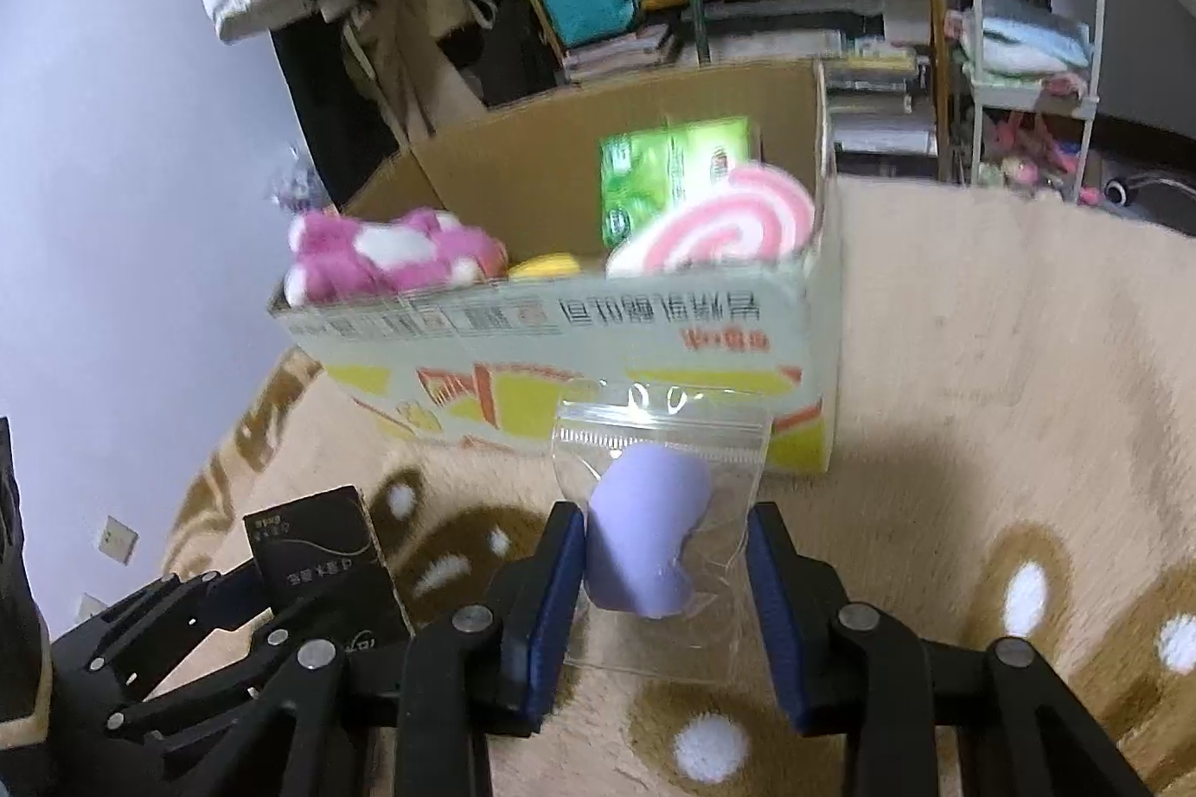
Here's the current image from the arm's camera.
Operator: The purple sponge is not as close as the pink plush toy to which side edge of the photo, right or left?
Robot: left
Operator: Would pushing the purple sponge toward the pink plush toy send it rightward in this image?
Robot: no
